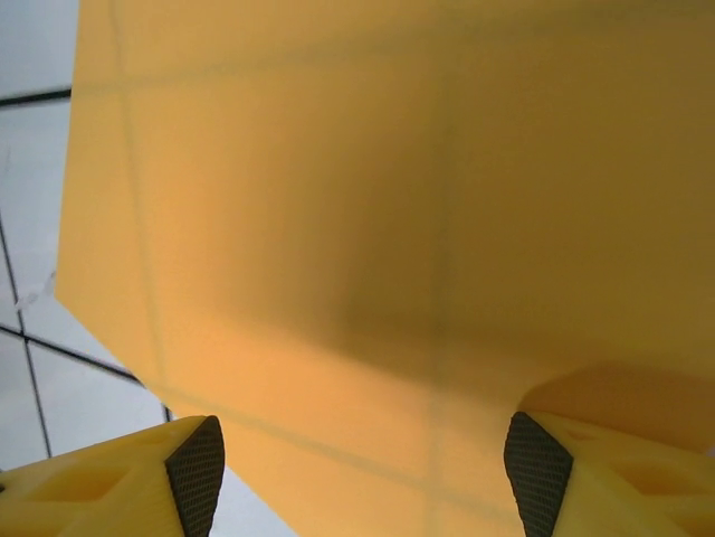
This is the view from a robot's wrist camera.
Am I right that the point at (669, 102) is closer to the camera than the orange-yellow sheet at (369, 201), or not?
Yes
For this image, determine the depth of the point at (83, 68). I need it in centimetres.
Roughly 13.7 centimetres
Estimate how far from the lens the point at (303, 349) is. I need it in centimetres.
Roughly 11.8 centimetres
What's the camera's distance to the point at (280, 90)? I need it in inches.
Roughly 4.0 inches
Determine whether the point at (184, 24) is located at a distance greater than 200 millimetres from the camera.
No
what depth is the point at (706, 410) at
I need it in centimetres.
Roughly 7.5 centimetres
